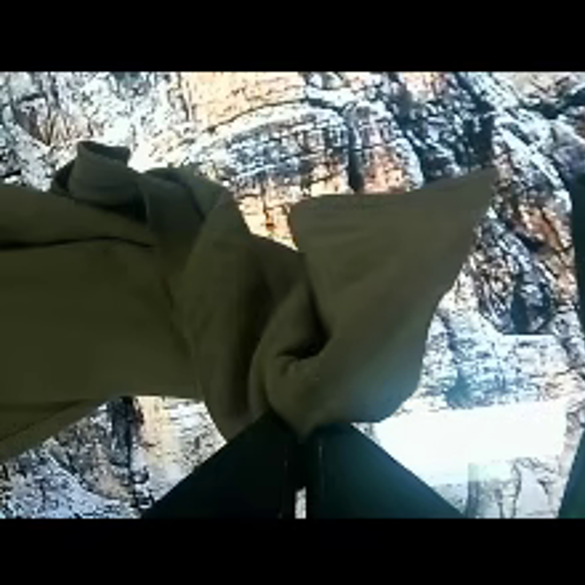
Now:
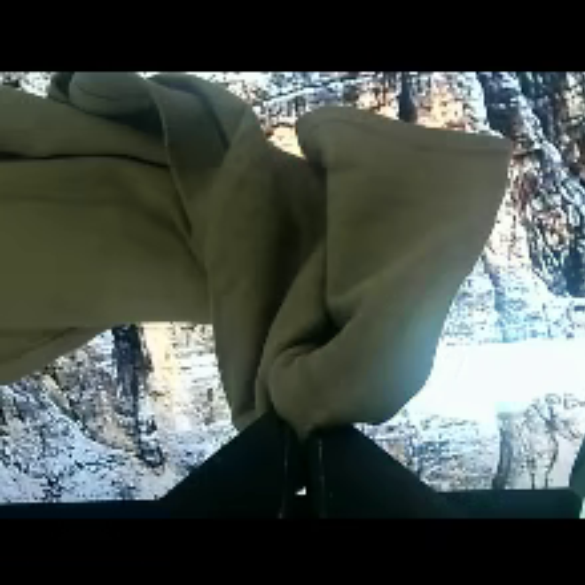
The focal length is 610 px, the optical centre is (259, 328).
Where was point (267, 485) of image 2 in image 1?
on the gripper
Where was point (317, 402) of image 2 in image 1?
moved
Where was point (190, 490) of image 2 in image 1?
on the gripper
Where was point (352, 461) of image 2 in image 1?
on the gripper
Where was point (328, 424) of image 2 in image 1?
on the gripper
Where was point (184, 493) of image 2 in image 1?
on the gripper
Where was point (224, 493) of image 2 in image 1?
on the gripper
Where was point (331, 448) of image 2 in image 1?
on the gripper
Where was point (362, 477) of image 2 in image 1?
on the gripper
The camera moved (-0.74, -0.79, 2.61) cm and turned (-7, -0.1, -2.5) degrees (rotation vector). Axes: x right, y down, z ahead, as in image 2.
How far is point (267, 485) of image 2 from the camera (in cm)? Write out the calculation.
Same point in image 1: it moves with the camera, so can't triangulate
Depth by eye: about 11.0 cm
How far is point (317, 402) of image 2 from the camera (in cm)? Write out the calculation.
Same point in image 1: it moved, so can't triangulate
Depth by eye: about 14.3 cm
